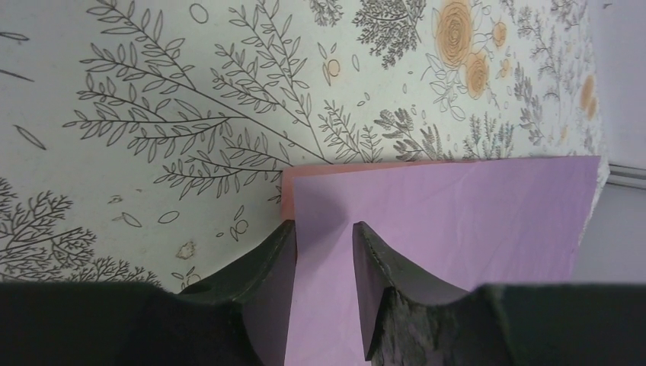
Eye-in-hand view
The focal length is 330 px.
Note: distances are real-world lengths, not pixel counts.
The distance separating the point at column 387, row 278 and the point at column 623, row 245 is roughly 67.9 centimeters.
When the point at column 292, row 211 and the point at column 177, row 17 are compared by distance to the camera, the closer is the point at column 177, row 17.
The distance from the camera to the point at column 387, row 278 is 8.0 centimeters.
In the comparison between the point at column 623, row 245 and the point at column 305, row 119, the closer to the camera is the point at column 305, row 119.
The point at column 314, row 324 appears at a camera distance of 17.3 centimeters.
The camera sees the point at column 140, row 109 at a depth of 10.7 centimeters.
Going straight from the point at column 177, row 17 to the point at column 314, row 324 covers 15.0 centimeters.
